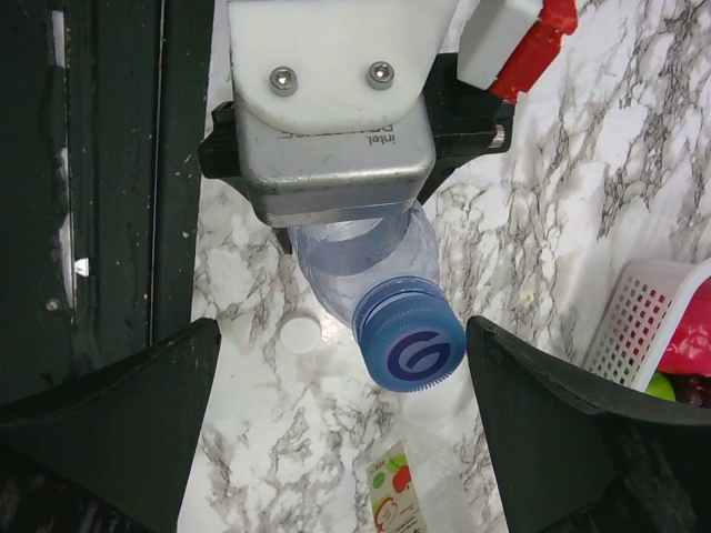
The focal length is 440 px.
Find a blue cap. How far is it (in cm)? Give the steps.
Position in the image: (413, 353)
Edges: (385, 281), (431, 385)
Span in the image = sqrt((431 - 385)**2 + (385 - 281)**2) = 114 px
True span ~ 3.5 cm
Distance = focal length * true span / span in the image = 440 * 3.5 / 114 = 13.5 cm
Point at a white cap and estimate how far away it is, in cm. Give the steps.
Position in the image: (300, 330)
Edges: (290, 311), (310, 350)
Span in the image = sqrt((310 - 290)**2 + (350 - 311)**2) = 44 px
True span ~ 4.3 cm
Distance = focal length * true span / span in the image = 440 * 4.3 / 44 = 43.0 cm
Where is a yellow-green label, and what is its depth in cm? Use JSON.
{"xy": [394, 494], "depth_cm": 40.1}
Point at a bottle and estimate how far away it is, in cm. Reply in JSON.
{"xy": [356, 261], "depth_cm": 15.1}
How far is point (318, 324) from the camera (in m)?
0.41
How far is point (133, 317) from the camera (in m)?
0.39
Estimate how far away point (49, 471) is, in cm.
6.8
